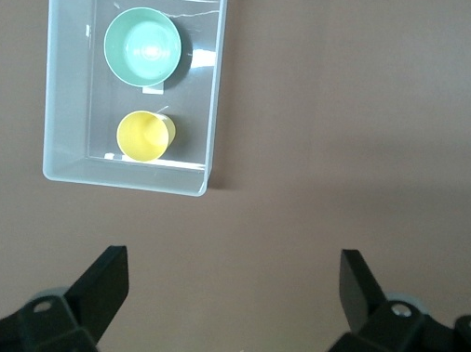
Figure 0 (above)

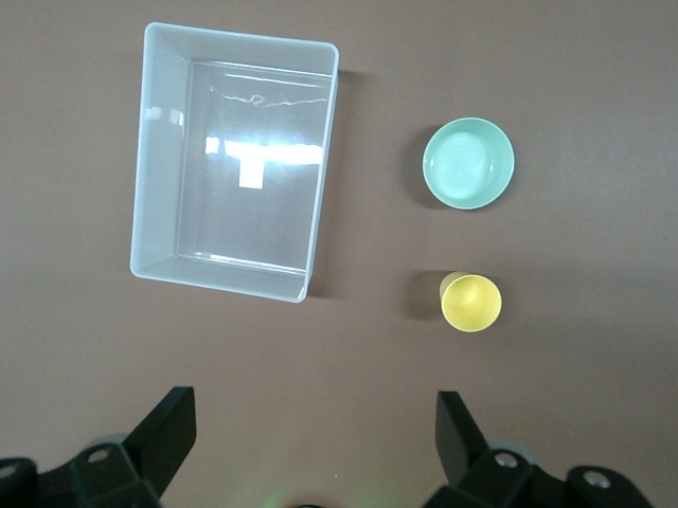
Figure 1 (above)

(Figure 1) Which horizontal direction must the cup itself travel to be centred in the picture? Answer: Left.
